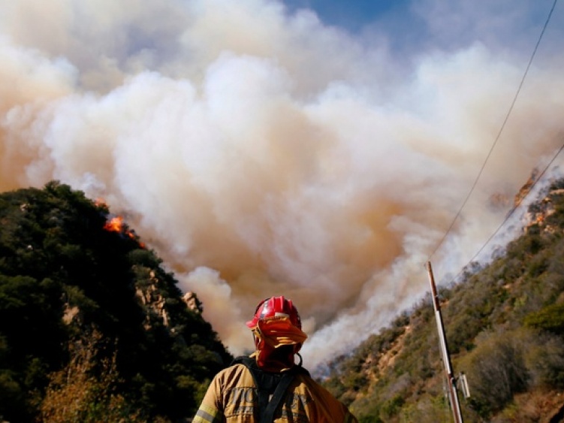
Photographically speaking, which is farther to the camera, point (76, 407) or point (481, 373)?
point (481, 373)

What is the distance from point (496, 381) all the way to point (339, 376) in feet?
186

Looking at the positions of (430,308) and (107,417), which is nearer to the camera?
(107,417)

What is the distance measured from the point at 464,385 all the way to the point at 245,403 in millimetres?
14136

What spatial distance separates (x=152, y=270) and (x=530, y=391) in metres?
46.1

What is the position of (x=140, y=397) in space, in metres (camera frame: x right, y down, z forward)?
(-10.24, 13.49, 31.32)

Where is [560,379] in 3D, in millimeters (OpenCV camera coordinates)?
(10874, 6580, 17586)

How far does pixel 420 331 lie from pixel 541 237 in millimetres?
19373

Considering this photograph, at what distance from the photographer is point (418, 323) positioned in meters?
62.6

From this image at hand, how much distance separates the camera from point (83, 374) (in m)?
11.8

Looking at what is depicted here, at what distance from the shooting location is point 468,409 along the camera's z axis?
66.6 ft

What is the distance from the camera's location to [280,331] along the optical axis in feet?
10.1

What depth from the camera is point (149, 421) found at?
87.3ft

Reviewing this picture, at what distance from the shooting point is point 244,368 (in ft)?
9.59

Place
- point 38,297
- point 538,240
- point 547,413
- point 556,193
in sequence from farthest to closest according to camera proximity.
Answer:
point 556,193 → point 538,240 → point 38,297 → point 547,413

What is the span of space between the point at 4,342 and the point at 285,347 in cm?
2469

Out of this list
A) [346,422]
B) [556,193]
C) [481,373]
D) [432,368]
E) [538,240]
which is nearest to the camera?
[346,422]

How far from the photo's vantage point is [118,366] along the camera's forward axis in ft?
107

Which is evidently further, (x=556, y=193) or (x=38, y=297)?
(x=556, y=193)

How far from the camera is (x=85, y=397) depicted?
11335mm

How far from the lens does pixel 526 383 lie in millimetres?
19163

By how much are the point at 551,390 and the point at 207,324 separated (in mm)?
50834

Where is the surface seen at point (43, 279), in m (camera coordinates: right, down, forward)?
(-18.16, 5.20, 32.56)
